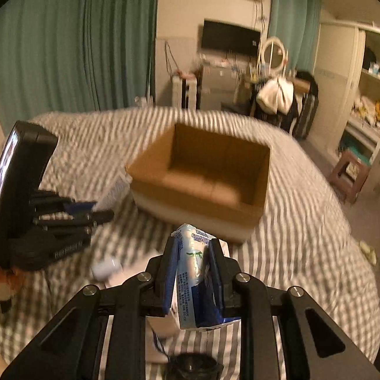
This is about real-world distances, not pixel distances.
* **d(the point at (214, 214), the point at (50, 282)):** 319 millimetres
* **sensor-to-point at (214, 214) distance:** 269 millimetres
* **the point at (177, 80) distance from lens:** 1750 millimetres
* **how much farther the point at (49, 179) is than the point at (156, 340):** 207 millimetres
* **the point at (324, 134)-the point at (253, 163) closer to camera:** The point at (253, 163)
